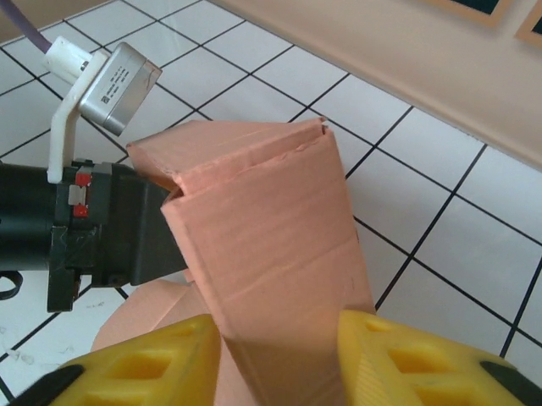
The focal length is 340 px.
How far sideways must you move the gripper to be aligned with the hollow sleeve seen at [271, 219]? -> left: 0.2 centimetres
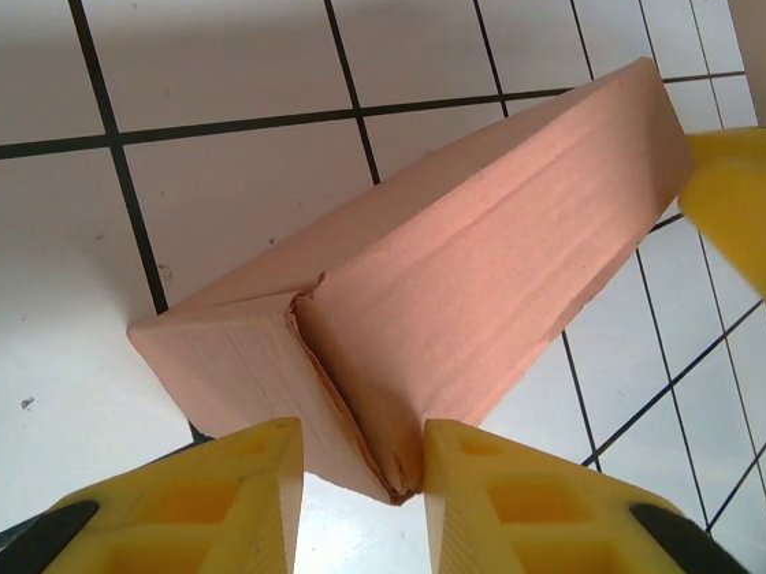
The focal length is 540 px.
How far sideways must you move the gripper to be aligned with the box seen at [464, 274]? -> right: 2.0 centimetres
